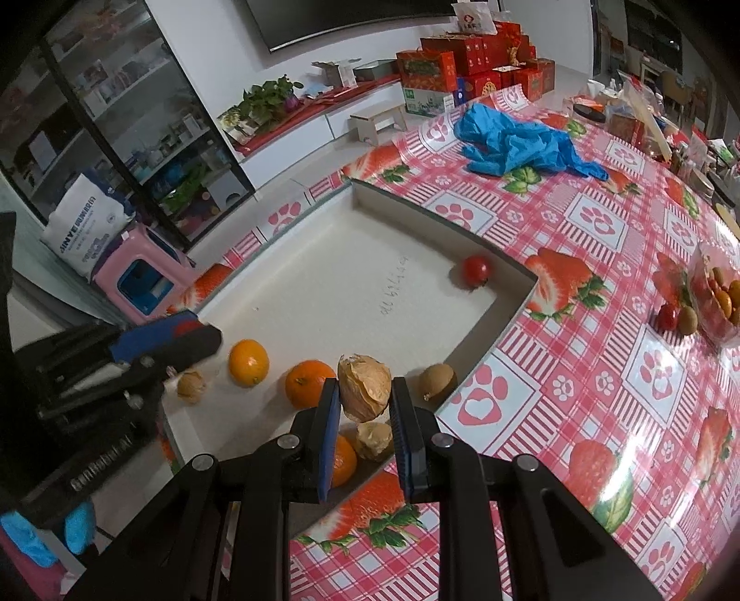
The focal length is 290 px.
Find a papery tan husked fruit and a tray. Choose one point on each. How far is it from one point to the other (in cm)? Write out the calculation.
Papery tan husked fruit: pixel (363, 376), depth: about 10.8 cm
Tray: pixel (360, 274), depth: about 24.9 cm
Difference across the image: about 6.0 cm
Depth difference = 24.9 - 10.8 = 14.1 cm
Total distance = sqrt(difference across the image^2 + depth difference^2) = sqrt(6.0^2 + 14.1^2) = 15.3 cm
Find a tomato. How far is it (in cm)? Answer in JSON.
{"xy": [476, 268], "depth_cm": 20.4}
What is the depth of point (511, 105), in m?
0.36
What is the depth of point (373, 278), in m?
0.24
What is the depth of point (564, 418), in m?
0.15
